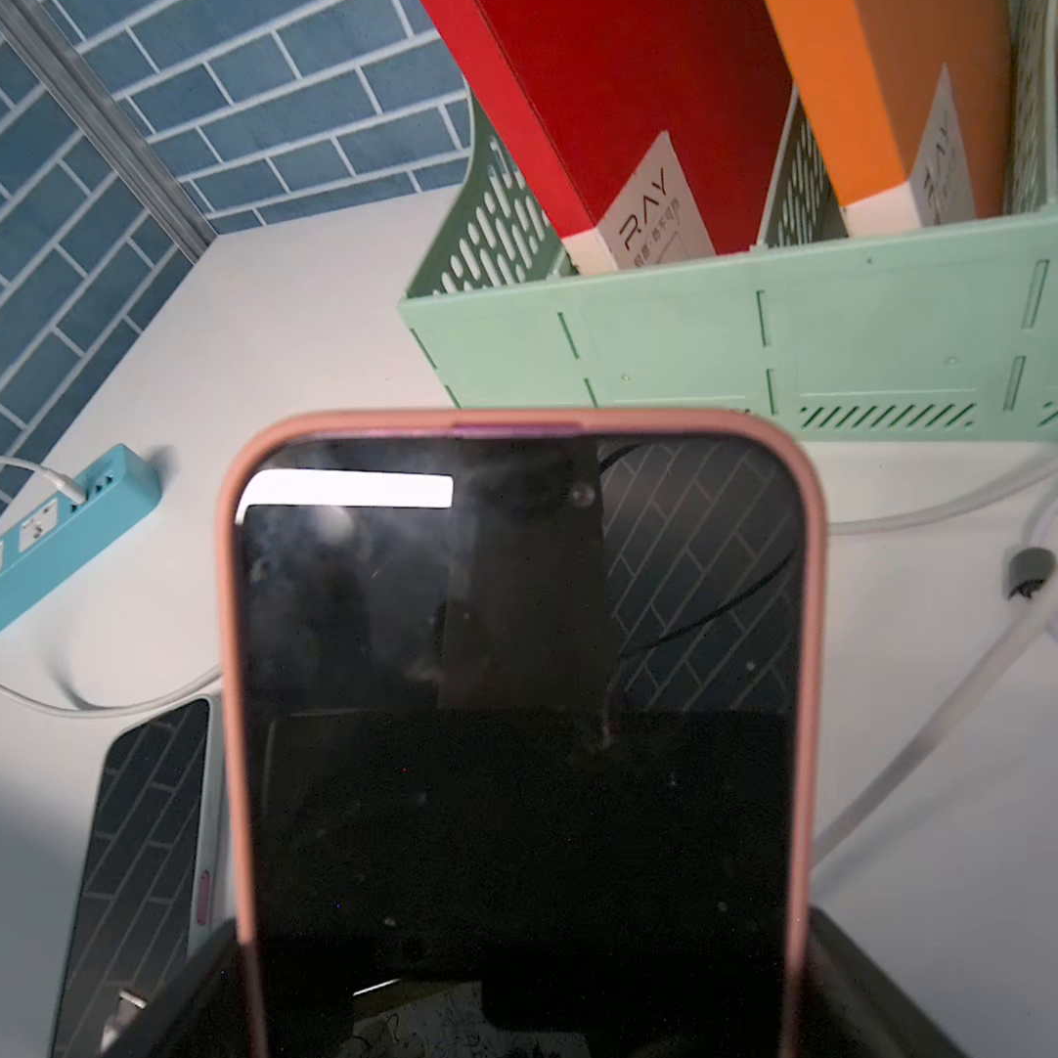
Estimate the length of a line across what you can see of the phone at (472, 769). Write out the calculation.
Physical size: about 7.5 cm
Edges: (227, 769), (813, 769)
Size in the image = 813 - 227 = 586 px
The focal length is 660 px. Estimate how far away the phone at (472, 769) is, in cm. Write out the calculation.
Distance = focal length * physical size / size in the image = 660 * 7.5 / 586 = 8.4 cm
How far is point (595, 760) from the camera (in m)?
0.09
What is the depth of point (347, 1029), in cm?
8.5
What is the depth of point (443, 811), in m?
0.09
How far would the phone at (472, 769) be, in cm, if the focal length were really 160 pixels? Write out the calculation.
Distance = focal length * physical size / size in the image = 160 * 7.5 / 586 = 2.0 cm
